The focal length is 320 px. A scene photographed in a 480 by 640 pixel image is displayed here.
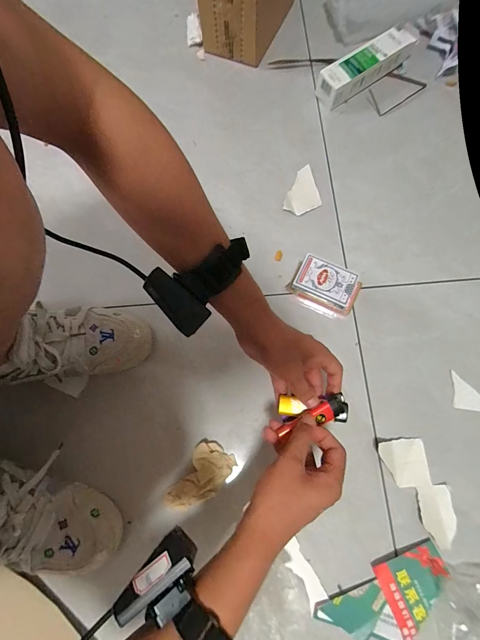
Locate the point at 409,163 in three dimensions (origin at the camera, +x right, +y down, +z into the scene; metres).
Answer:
(0.312, -0.287, 0.585)

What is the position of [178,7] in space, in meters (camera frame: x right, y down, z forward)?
(-0.132, -0.669, 0.681)

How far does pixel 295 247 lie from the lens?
544 millimetres

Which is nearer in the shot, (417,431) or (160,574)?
(160,574)

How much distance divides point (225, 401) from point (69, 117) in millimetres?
385

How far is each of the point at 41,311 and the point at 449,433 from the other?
608 millimetres

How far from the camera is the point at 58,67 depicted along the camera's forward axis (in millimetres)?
205

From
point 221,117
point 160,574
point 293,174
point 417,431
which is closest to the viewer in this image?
point 160,574

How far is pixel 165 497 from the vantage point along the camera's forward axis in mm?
443

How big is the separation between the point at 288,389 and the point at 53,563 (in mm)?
351

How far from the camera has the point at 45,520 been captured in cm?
38.8

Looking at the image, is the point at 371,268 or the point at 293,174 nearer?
the point at 371,268

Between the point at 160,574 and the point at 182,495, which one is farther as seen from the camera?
the point at 182,495

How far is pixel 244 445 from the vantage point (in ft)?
1.535

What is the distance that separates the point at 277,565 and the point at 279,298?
0.360 meters

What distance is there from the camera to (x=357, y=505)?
44.7cm

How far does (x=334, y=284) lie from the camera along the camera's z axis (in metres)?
0.488

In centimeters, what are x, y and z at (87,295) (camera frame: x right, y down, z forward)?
(-24.3, -3.9, 50.7)

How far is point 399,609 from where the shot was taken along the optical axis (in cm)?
39.2

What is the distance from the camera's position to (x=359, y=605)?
40.4 centimetres

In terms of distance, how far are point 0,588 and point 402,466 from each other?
55.5 centimetres

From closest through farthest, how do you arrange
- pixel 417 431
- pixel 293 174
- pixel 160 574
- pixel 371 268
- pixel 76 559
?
1. pixel 160 574
2. pixel 76 559
3. pixel 417 431
4. pixel 371 268
5. pixel 293 174

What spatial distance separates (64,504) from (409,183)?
733 millimetres
